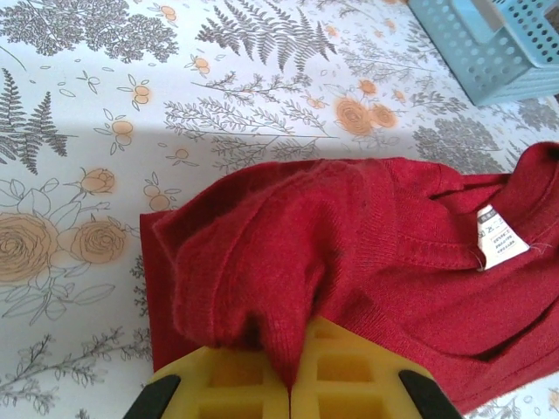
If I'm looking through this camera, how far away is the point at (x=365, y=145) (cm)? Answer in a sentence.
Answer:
The distance from the camera to the point at (x=365, y=145) is 32.9 cm.
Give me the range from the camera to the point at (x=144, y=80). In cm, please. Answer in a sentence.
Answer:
The point at (x=144, y=80) appears at a camera distance of 25.5 cm.
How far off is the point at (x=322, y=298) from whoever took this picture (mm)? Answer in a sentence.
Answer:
From the viewpoint of this photo, the point at (x=322, y=298) is 87 mm away.
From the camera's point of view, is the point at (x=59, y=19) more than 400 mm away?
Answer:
Nope.
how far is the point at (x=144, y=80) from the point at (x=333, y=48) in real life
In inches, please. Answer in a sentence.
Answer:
The distance of the point at (x=333, y=48) from the point at (x=144, y=80) is about 8.5 in.
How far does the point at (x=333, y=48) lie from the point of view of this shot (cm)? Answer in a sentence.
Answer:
The point at (x=333, y=48) is at a depth of 37.3 cm.
